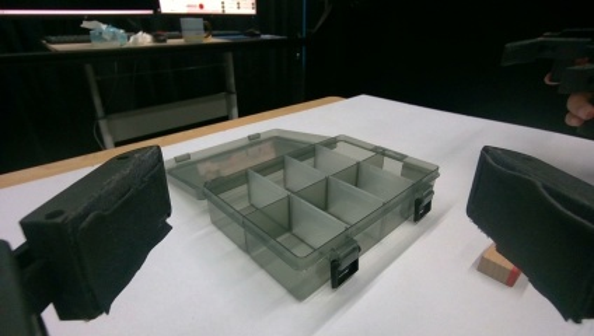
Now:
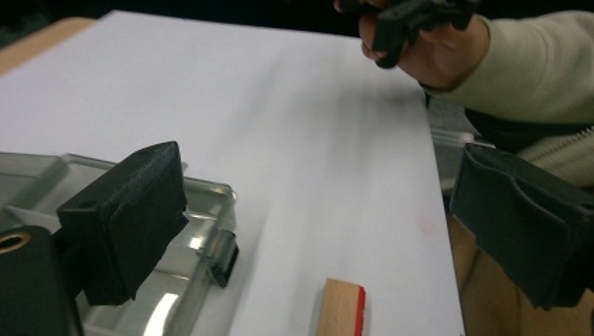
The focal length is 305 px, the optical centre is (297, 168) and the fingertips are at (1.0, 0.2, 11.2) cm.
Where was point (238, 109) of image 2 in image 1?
[439, 150]
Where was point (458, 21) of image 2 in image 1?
out of view
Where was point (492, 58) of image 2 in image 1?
out of view
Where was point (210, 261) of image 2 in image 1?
[416, 194]
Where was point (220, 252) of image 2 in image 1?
[423, 193]
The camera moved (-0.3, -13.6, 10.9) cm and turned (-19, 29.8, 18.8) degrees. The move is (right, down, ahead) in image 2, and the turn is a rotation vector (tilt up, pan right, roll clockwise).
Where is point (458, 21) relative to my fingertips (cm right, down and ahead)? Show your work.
In image 1: out of view, so can't triangulate
Depth by eye ≈ 19.9 cm
Right of the camera ≈ 10.7 cm
Down from the camera ≈ -9.7 cm
From the fingertips = (right, down, depth) - fingertips = (10.7, -9.7, 19.9) - (1.0, 0.2, 11.2) = (9.7, -9.9, 8.7) cm
Between the fingers? no
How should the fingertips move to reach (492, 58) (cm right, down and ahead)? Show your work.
In image 1: out of view, so can't triangulate
Depth by eye ≈ 26.8 cm
Right of the camera ≈ 17.3 cm
Down from the camera ≈ -9.8 cm
From the fingertips = (right, down, depth) - fingertips = (17.3, -9.8, 26.8) - (1.0, 0.2, 11.2) = (16.3, -10.0, 15.6) cm
Between the fingers? no
